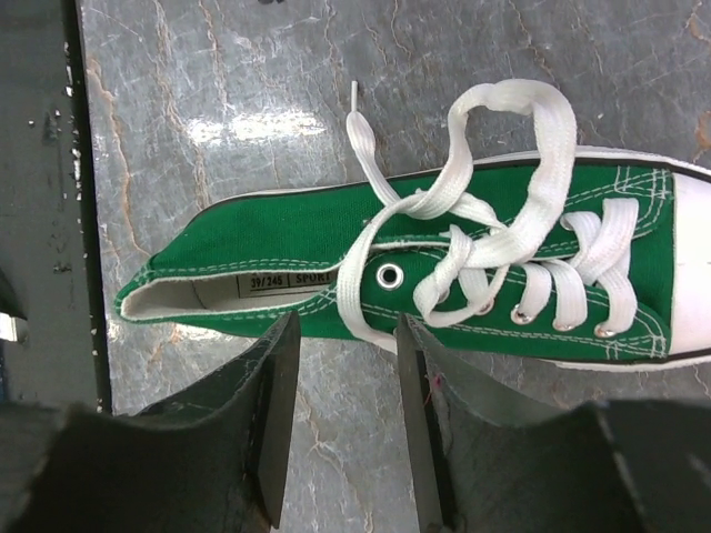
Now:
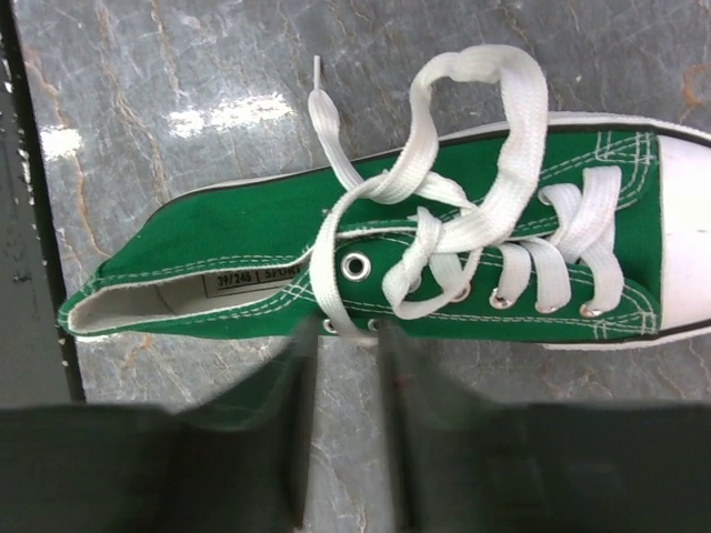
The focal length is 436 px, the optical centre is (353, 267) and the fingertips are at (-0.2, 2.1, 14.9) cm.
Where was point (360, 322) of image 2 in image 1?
[387, 329]
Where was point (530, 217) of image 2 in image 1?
[552, 240]
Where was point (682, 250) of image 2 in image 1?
[692, 280]
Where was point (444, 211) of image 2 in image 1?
[473, 230]
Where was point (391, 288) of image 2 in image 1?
[423, 297]
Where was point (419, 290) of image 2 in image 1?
[447, 301]
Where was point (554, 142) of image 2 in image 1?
[578, 173]
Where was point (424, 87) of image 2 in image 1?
[461, 114]
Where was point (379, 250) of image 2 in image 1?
[412, 262]
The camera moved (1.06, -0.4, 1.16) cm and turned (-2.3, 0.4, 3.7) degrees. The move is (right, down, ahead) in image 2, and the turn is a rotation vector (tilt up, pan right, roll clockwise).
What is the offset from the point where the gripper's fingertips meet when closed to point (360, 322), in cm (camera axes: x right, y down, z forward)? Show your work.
Same point in image 1: (387, 329)
Lens distortion: small
Corrected for the turn = (387, 329) rotated by (2.3, -0.4, -3.7) degrees = (387, 309)
Disparity in x = 387 - 360 = 27 px
Pixels from centre = 387 - 353 = 34 px
Depth = (focal length * move right - pixels from centre * move ahead) / disparity = (436 * 1.06 - 34 * 1.16) / 27 = (462.16 - 39.44) / 27 = 422.72 / 27 = 15.7 cm
Right of the camera = (x - centre x) * depth / focal length = (360 - 353) * 15.7 / 436 = 0.3 cm
Down from the camera = (y - centre y) * depth / focal length = (322 - 267) * 15.7 / 436 = 2.0 cm
Offset = (right, down, depth) - fingertips = (0.3, 2.0, 15.7) - (-0.2, 2.1, 14.9) = (0.5, -0.1, 0.8) cm
Between the fingers? maybe
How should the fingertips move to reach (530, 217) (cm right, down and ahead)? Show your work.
Same point in image 1: (552, 240)
Lens distortion: small
Corrected for the turn = (552, 240) rotated by (2.3, -0.4, -3.7) degrees = (546, 210)
Disparity in x = 546 - 530 = 16 px
Pixels from centre = 546 - 353 = 193 px
Depth = (focal length * move right - pixels from centre * move ahead) / disparity = (436 * 1.06 - 193 * 1.16) / 16 = (462.16 - 223.88) / 16 = 238.28 / 16 = 14.9 cm
Right of the camera = (x - centre x) * depth / focal length = (530 - 353) * 14.9 / 436 = 6.0 cm
Down from the camera = (y - centre y) * depth / focal length = (217 - 267) * 14.9 / 436 = -1.7 cm
Offset = (right, down, depth) - fingertips = (6.0, -1.7, 14.9) - (-0.2, 2.1, 14.9) = (6.2, -3.8, 0.0) cm
Between the fingers? no
